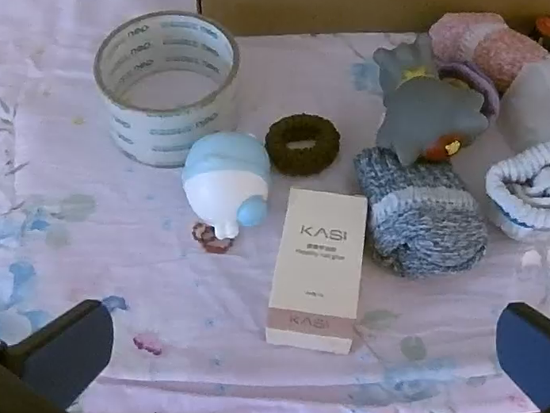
Which side of the photo is the tape roll at (155, 43) not on, left or right? Right.
If the screen darkens row by row starting at the bottom, which of the blue-white toy at (226, 165) or the tape roll at (155, 43) goes dark first? The blue-white toy.
Sweeping the tape roll at (155, 43) closer to the grey sock roll at (424, 226): fingers go on which side of the tape roll at (155, 43), right or left, in the camera view? Left.
Discarding the one that sits higher in the picture, which of the tape roll at (155, 43) or the blue-white toy at (226, 165) is kept? The blue-white toy.
Sweeping your eyes across from the left edge, would the grey sock roll at (424, 226) be seen before or after the midpoint? After.
